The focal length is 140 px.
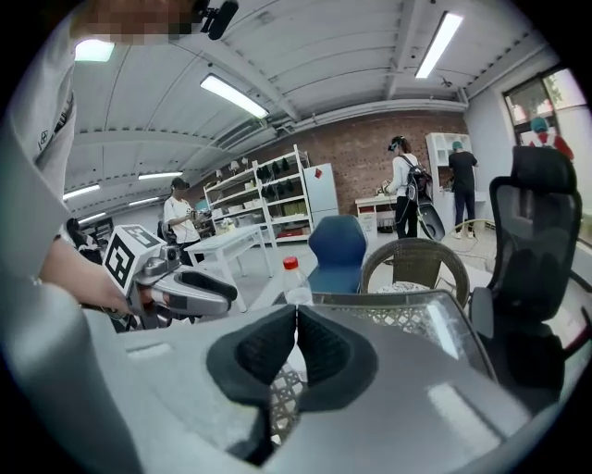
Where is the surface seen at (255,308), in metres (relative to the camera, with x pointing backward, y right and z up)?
(-1.411, -0.473, -0.808)

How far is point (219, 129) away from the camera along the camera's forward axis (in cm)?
232.5

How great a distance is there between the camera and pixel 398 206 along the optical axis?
4.620 ft

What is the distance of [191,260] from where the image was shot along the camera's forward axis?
1.303 metres

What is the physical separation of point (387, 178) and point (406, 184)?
1.566m

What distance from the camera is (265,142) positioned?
3.035 meters

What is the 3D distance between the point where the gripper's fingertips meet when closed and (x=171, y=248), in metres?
0.206

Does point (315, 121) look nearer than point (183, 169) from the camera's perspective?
Yes

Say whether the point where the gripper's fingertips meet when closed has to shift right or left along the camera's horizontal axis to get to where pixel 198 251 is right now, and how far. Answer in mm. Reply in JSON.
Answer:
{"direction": "left", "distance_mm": 969}

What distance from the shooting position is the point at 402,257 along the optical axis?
710 mm

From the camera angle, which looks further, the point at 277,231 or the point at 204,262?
the point at 277,231

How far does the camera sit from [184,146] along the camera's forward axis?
7.777ft

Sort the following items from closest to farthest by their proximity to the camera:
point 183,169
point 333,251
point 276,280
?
point 333,251 < point 276,280 < point 183,169

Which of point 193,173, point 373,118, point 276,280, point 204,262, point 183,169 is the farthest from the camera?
point 193,173

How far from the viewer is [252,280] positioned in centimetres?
199.0

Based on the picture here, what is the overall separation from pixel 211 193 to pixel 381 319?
16.388 feet

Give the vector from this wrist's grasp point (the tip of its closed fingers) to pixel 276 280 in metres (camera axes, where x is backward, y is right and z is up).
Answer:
(-1.763, -0.302, -0.572)

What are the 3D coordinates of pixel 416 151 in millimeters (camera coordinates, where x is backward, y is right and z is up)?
(-2089, 2438, 1745)

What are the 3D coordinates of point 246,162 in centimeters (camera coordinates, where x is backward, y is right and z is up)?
(-290.4, -120.0, 170.2)

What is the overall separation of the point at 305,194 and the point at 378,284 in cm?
193.7

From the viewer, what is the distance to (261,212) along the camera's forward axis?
3.311 metres

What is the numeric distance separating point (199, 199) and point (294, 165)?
3922 mm

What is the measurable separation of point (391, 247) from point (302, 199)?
2.450 meters

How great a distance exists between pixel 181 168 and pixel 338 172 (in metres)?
4.382

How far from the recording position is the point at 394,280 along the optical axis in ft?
2.461

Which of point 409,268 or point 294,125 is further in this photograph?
point 294,125

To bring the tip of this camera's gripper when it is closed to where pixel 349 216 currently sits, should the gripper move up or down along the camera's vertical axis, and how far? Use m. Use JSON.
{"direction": "up", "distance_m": 0.199}
